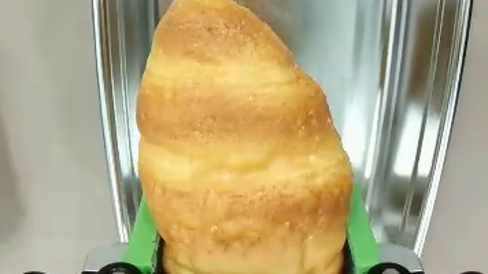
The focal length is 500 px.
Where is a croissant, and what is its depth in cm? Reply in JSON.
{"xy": [243, 173], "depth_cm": 10.6}
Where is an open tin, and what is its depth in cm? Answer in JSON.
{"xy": [428, 8], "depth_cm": 19.0}
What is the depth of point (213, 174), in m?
0.106
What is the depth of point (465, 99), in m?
0.233
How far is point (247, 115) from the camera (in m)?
0.107
